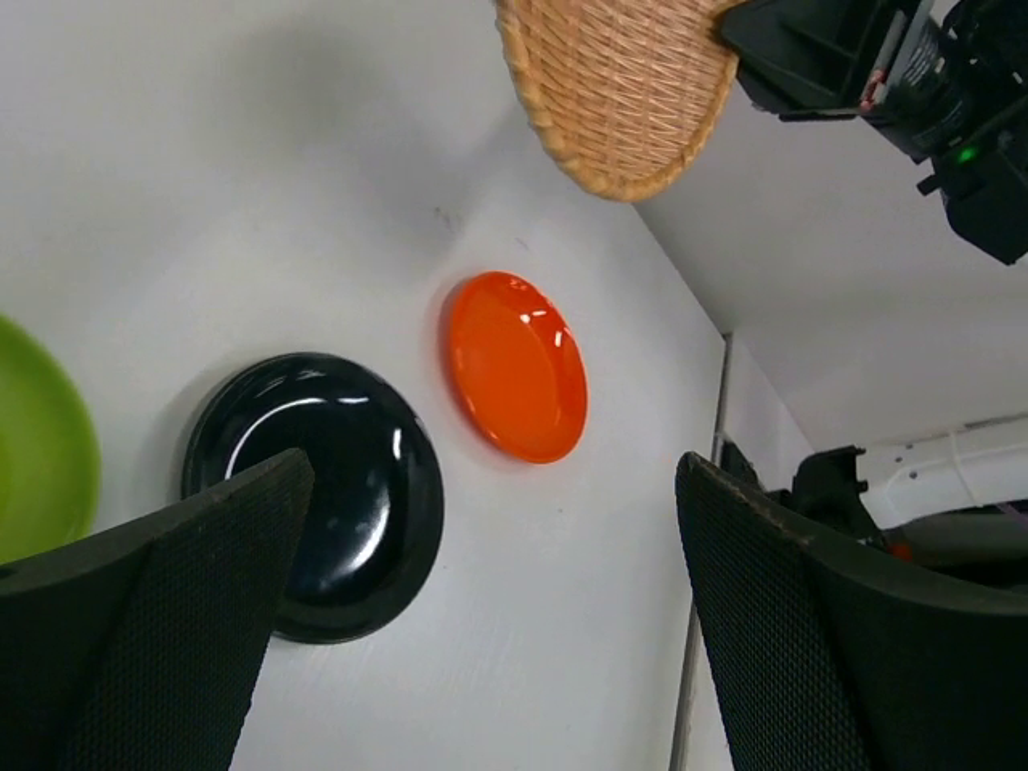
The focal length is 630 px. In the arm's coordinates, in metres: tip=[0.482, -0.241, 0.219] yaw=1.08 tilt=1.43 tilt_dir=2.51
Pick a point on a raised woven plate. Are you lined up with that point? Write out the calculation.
Raised woven plate: at (619, 90)
Spot straight below the gripper: (177, 576)
Offset right in the image ≈ 0.062 m
Offset up in the image ≈ 0.186 m
Image right, in the arm's axes = (cos(yaw), sin(yaw)) = (cos(1.08), sin(1.08)) = (0.471, 0.882)
Image up, in the arm's axes = (-sin(yaw), cos(yaw)) = (-0.882, 0.471)
Move = offset right · image right + offset up · image up = 0.062 · (0.471, 0.882) + 0.186 · (-0.882, 0.471) = (-0.135, 0.142) m
New position = tip + move = (0.482, -0.241) + (-0.135, 0.142) = (0.347, -0.099) m
Length of the move = √((-0.135)² + 0.142²) = 0.196 m
Lined up (within 0.02 m)? 0.196 ≥ 0.02, so no
